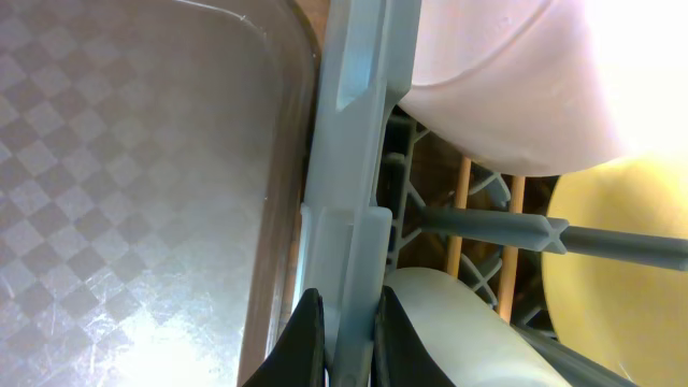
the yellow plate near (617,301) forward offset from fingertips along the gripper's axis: 2.1 in
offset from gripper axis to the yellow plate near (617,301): Right: 5.0 in; down: 1.6 in
